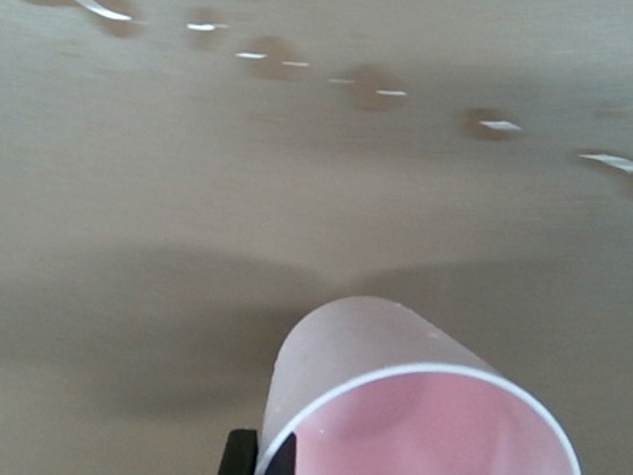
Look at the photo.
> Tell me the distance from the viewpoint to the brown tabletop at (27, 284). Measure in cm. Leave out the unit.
23.9
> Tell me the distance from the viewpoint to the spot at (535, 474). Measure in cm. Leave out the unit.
16.3
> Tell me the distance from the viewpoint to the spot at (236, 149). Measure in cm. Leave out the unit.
23.1
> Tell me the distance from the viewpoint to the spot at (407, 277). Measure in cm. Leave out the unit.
25.0
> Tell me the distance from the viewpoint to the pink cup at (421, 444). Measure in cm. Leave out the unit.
21.8
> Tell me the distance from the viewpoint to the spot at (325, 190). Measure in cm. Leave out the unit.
23.8
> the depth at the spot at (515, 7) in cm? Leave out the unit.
22.4
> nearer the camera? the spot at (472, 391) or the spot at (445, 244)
spot at (472, 391)
